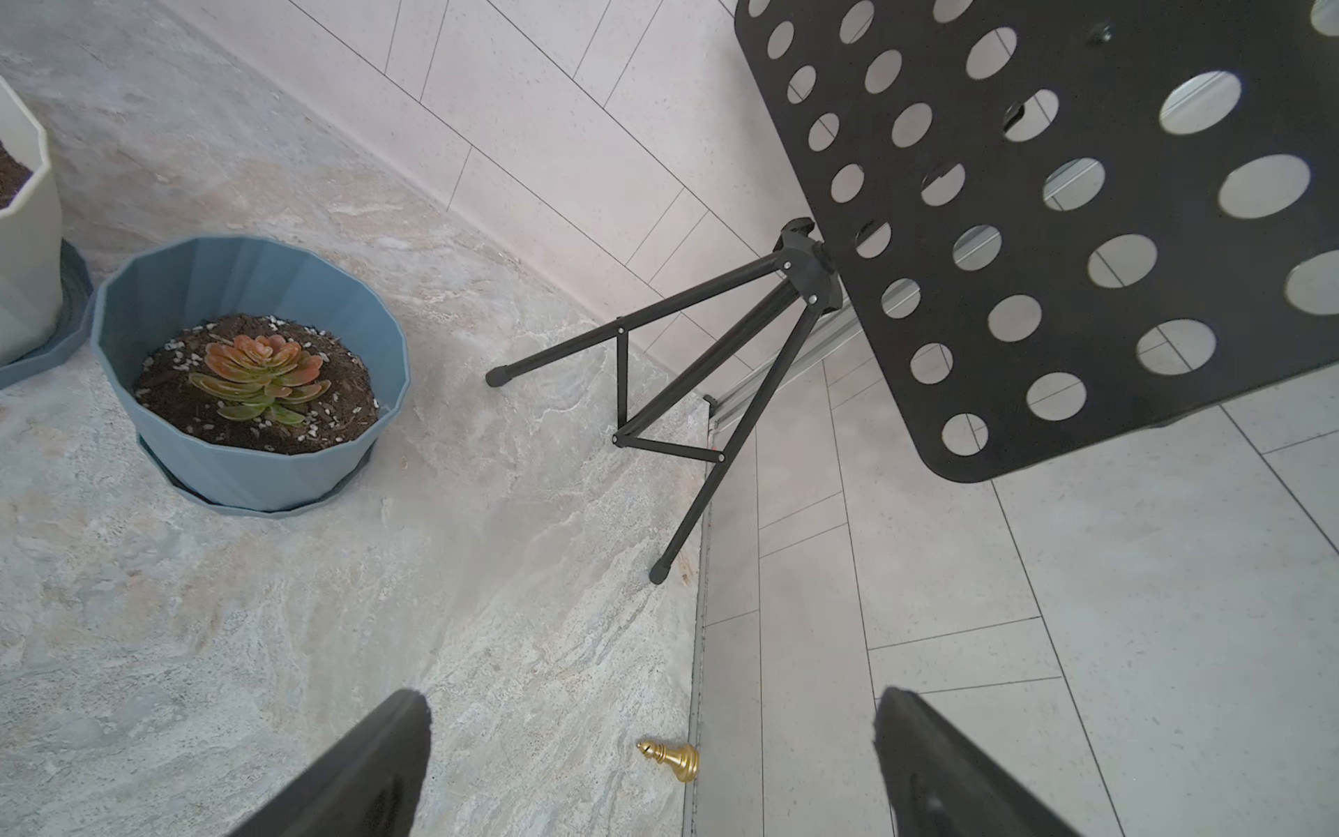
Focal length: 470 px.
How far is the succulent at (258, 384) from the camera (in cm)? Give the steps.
True size ≈ 4.9 cm
Edges: (256, 417), (263, 335)
Size in the image = √((263 − 256)² + (417 − 335)²) = 82 px
Depth = focal length × true size / size in the image = 470 × 4.9 / 82 = 28.1 cm
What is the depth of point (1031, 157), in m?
0.242
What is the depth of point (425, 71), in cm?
47.7
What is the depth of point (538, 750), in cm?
37.5
